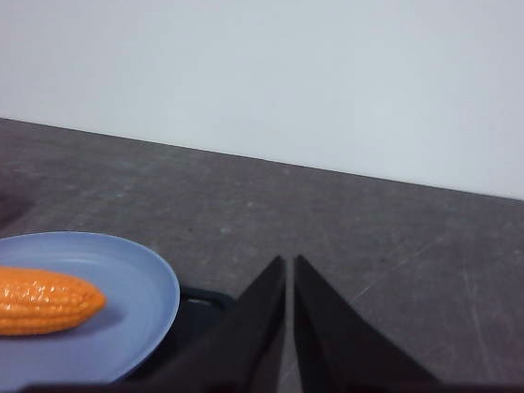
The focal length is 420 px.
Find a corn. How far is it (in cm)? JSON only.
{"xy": [36, 299], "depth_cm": 29.3}
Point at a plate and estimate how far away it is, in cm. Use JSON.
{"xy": [140, 303], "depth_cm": 35.0}
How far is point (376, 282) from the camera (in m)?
0.439
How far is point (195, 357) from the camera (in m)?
0.071
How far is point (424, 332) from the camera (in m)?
0.374
